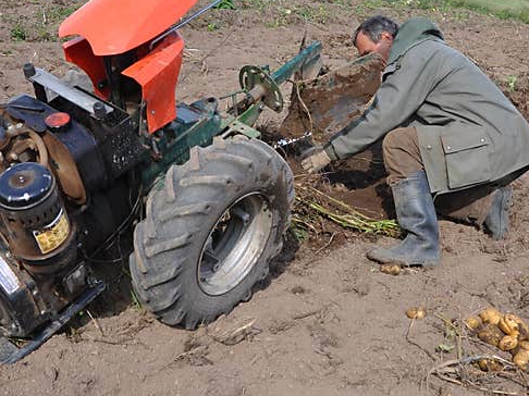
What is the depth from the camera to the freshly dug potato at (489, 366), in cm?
296.0
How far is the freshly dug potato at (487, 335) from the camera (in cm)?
312.3
